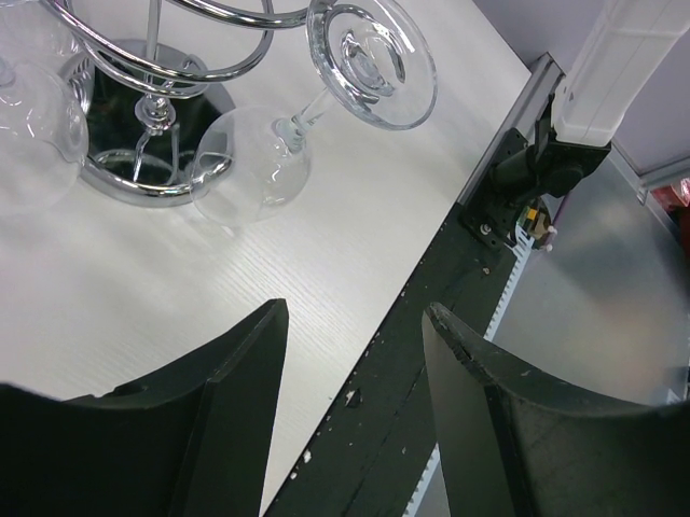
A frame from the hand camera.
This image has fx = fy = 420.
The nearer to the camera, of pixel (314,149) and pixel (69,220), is pixel (69,220).
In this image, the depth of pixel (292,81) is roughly 445 mm.
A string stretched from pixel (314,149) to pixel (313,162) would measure 15 mm.
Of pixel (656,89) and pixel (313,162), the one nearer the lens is pixel (313,162).
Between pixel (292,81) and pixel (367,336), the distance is 278 mm.
